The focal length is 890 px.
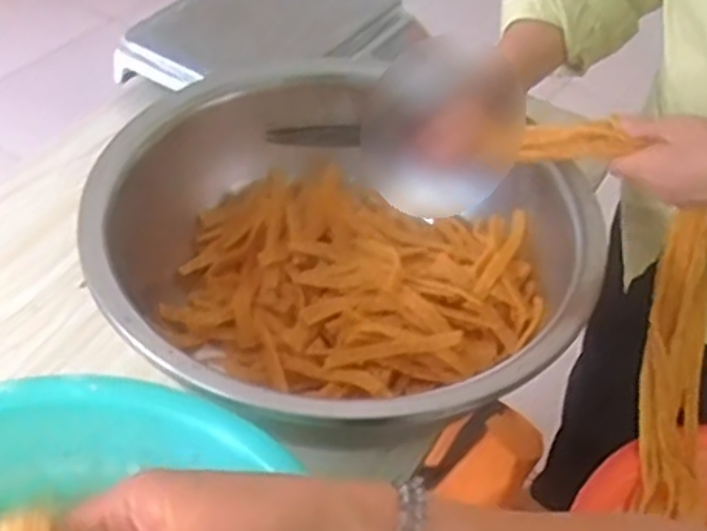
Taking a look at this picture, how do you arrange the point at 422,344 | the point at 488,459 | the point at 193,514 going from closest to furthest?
1. the point at 193,514
2. the point at 422,344
3. the point at 488,459

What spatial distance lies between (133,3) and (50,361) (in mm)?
1965

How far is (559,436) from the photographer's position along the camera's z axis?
1339 millimetres

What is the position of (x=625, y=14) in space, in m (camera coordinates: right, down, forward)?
(0.269, -0.248, 0.878)

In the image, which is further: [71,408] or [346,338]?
[346,338]

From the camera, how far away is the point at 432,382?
822mm

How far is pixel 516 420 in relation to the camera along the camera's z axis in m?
1.34

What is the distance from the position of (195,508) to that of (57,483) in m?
0.35

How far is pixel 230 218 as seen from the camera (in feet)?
3.17

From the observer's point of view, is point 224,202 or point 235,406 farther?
point 224,202

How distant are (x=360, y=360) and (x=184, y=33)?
1.654 feet

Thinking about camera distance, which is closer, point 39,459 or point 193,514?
point 193,514

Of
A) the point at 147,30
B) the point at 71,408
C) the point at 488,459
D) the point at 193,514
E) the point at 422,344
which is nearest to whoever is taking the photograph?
the point at 193,514

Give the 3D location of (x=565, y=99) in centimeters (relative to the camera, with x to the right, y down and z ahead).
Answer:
(28.5, -22.3, 119.7)

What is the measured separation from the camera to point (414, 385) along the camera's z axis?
82.1 centimetres

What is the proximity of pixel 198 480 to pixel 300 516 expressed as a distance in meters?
0.05

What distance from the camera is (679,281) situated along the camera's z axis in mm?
824

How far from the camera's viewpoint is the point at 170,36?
108.7cm

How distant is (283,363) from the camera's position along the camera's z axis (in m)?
0.84

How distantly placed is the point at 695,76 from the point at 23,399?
631 millimetres

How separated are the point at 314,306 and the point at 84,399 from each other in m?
0.29

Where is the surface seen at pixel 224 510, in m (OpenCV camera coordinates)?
(-0.051, 0.096, 0.352)

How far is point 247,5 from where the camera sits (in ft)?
3.73
